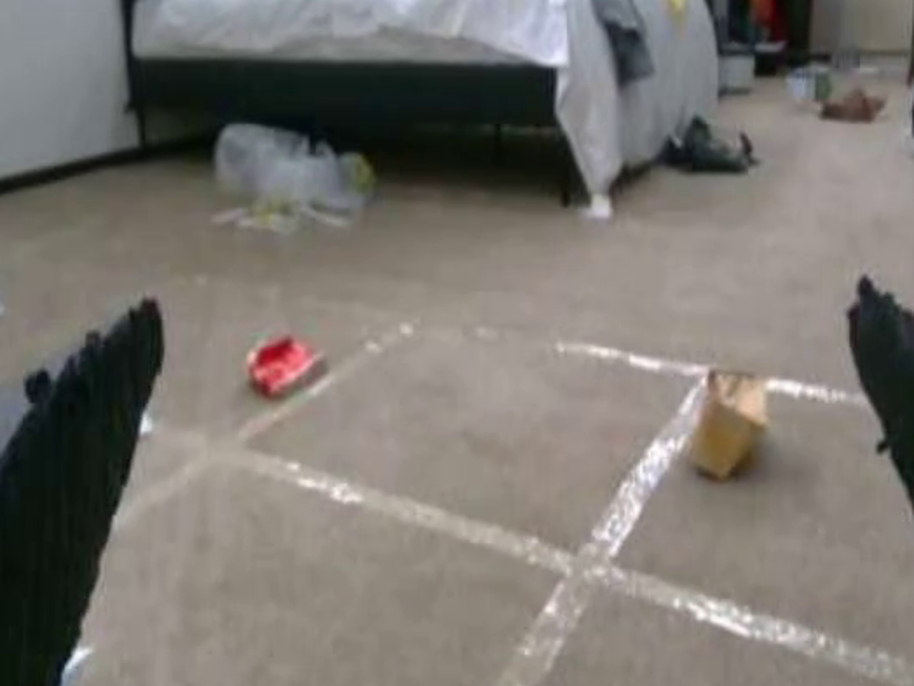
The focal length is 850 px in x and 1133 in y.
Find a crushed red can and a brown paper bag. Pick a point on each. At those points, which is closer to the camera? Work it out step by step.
Crushed red can: pixel (286, 365), depth ≈ 152.0 cm
Brown paper bag: pixel (729, 432), depth ≈ 118.2 cm
Comparison: 118.2 < 152.0
Closer to the camera: brown paper bag
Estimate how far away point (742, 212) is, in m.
2.521
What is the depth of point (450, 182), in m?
2.973
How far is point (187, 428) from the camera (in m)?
1.394
